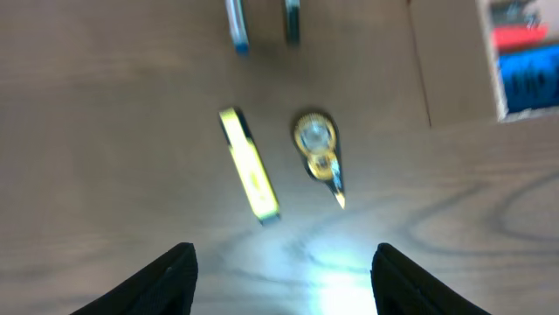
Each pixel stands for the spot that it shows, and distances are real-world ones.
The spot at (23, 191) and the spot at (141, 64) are 19cm apart.
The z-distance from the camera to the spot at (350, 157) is 29cm.
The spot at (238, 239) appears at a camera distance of 30cm.
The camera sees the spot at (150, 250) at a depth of 30cm.
